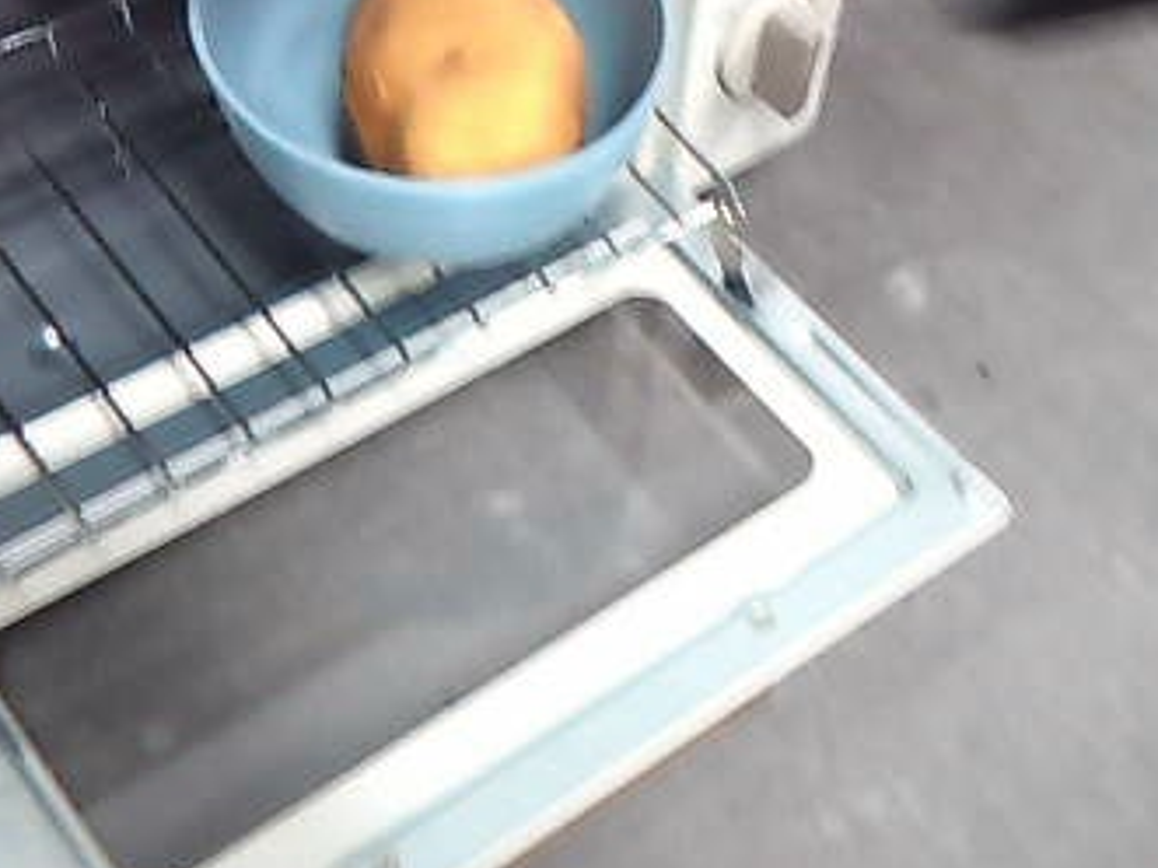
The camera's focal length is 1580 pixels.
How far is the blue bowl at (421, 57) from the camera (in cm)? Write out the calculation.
Real span ≈ 12.0 cm
Opposite edges: (201, 57), (666, 57)
Apparent span = 666 - 201 = 465 px
Depth = focal length × real span / apparent span = 1580 × 12.0 / 465 = 40.8 cm
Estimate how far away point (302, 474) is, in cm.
49.6
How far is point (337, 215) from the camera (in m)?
0.42
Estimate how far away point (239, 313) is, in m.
0.48
